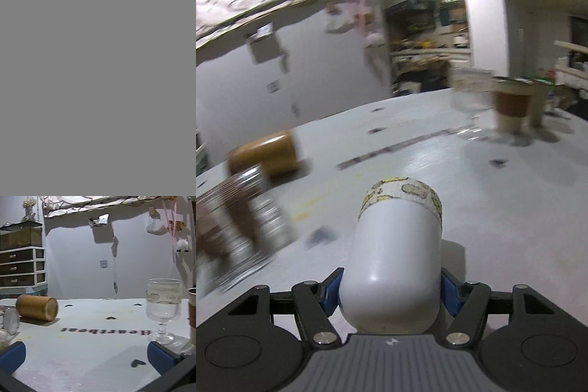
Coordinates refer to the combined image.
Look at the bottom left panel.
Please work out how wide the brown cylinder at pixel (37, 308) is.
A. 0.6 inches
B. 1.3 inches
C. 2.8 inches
C
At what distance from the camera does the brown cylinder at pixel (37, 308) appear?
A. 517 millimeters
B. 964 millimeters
A
